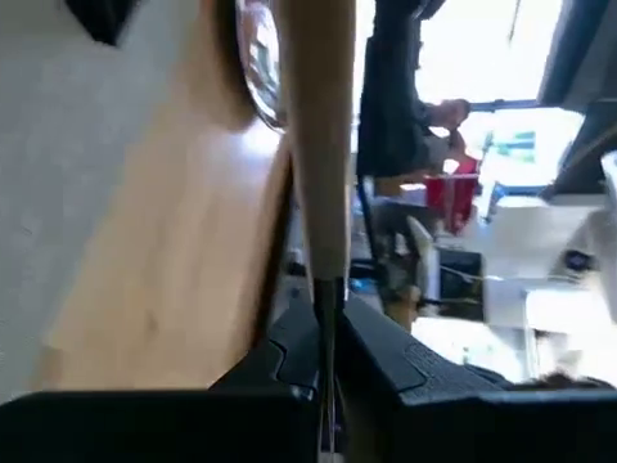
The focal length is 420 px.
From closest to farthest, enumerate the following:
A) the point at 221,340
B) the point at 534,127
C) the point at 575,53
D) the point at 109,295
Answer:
the point at 109,295
the point at 221,340
the point at 575,53
the point at 534,127

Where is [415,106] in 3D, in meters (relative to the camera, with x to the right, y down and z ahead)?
(0.301, -0.354, 1.195)

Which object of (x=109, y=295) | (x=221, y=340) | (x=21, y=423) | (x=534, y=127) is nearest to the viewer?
(x=21, y=423)

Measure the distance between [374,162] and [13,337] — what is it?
1154 mm

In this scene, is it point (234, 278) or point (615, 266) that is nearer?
point (234, 278)

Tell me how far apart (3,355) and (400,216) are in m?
1.49

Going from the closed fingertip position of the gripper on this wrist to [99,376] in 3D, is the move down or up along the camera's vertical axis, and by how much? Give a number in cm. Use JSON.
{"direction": "down", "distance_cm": 7.7}

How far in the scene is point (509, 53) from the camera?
2.68m

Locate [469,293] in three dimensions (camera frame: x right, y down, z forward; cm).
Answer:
(113.1, 43.9, 299.1)

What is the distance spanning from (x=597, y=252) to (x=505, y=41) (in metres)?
2.20

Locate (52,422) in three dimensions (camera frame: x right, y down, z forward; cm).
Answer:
(-2.1, 1.6, 3.3)

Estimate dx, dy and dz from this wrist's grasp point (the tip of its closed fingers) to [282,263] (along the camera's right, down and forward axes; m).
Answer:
(-0.042, 0.024, 0.464)

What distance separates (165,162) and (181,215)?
5.1 cm

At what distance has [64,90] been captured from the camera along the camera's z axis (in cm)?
23.3

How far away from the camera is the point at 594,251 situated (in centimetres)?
378.9

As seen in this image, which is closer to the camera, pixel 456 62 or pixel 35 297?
pixel 35 297

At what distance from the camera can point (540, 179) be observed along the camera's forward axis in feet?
11.76

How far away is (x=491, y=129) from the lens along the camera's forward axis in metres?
3.23

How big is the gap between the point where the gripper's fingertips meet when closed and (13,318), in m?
0.18

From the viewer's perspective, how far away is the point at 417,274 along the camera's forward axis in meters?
1.60

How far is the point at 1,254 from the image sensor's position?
197 mm

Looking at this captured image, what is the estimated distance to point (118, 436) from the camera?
34mm

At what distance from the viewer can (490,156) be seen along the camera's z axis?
3.44 meters

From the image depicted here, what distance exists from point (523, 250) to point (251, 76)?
405.3cm

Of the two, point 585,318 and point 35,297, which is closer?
point 35,297

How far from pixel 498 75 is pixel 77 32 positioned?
3.05 meters

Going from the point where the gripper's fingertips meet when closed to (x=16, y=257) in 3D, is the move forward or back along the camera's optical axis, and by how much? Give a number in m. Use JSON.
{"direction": "forward", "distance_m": 0.094}
